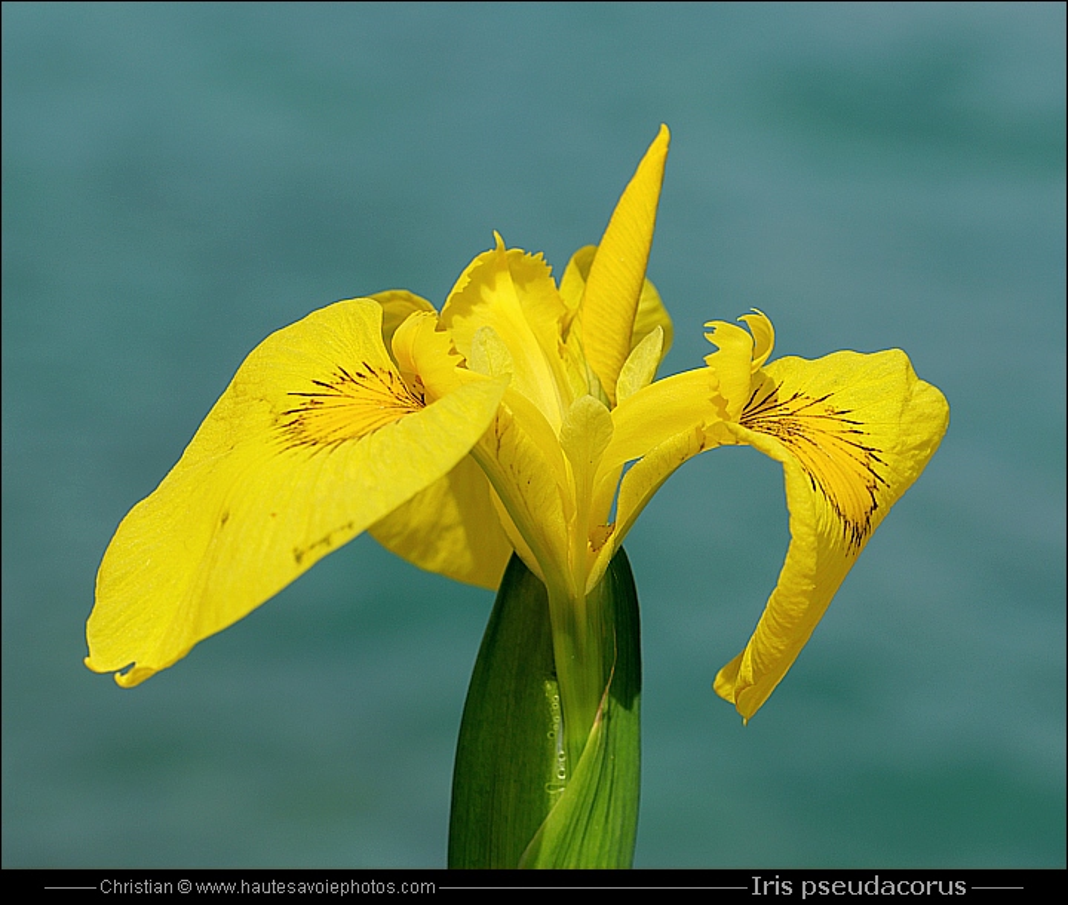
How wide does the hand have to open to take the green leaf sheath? 1.9 centimeters
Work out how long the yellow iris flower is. 8.7 centimeters
